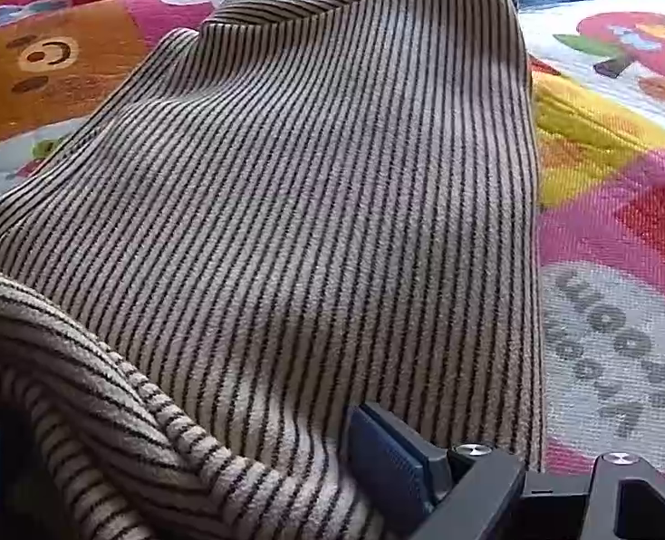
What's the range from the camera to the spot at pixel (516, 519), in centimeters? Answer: Its depth is about 8.9 cm.
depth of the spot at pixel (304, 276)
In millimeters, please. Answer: About 179 mm.
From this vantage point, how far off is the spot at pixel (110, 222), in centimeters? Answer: Roughly 19.8 cm.
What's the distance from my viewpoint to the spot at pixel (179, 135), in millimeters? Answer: Roughly 239 mm.
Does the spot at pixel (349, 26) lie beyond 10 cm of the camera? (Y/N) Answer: Y
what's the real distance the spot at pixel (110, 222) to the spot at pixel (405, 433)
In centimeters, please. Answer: About 12.2 cm apart.
